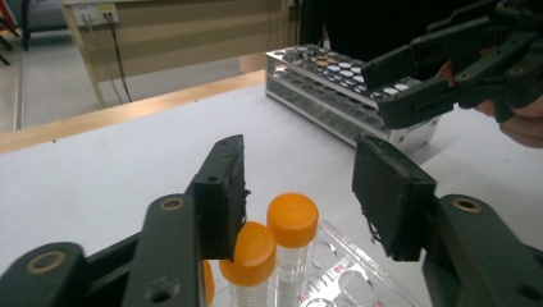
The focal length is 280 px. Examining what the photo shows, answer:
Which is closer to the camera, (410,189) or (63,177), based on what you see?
(410,189)

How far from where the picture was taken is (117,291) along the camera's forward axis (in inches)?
2.49

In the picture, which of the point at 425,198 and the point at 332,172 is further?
the point at 332,172

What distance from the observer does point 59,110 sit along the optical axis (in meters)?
1.863

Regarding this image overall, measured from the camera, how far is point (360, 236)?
0.815 ft

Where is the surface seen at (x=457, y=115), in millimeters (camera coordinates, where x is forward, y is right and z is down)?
(438, 297, -60)

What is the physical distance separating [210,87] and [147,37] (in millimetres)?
1102

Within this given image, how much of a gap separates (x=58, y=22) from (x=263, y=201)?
4.004m

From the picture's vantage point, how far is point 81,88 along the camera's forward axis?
2143 millimetres

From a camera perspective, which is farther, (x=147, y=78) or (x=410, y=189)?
(x=147, y=78)

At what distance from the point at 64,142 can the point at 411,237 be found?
16.40 inches

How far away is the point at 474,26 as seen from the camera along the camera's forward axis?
188mm

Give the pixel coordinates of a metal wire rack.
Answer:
[333, 82]

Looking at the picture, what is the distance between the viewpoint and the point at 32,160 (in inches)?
12.76

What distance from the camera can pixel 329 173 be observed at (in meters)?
0.317

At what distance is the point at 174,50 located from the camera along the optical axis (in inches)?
59.52

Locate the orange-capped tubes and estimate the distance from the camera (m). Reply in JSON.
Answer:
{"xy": [291, 221], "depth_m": 0.107}

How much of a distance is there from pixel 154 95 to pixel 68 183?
1916 mm

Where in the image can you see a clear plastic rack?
(346, 269)

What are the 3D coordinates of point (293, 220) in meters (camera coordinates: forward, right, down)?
(0.107, 0.009, 0.026)
